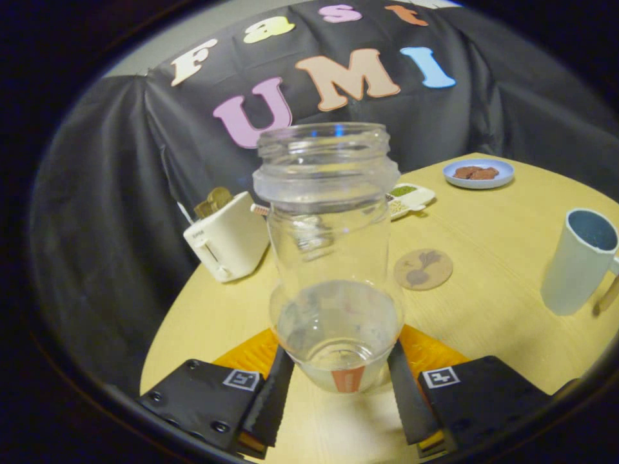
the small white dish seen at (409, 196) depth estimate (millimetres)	433
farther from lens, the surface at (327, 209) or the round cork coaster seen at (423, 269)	round cork coaster seen at (423, 269)
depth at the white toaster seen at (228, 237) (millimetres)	383
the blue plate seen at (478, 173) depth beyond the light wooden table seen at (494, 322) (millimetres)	268
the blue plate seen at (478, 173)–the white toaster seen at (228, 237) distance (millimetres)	623
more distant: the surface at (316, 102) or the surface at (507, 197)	surface at (316, 102)
